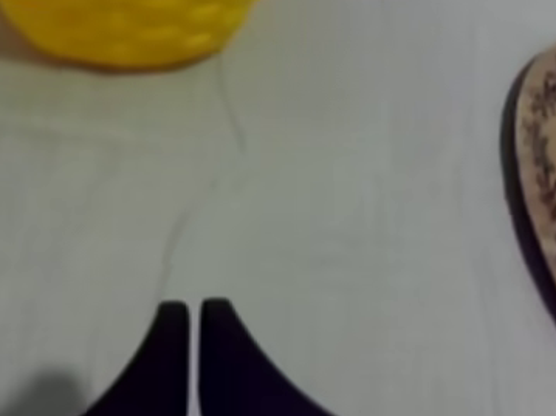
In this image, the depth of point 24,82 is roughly 332 mm.
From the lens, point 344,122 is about 353 mm away.
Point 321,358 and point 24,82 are 233 mm apart.
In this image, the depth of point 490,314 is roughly 305 mm.
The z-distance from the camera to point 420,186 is 338 mm.
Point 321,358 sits 278 mm from the camera.
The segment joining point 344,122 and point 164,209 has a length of 121 mm.
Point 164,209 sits 304 mm from the camera.
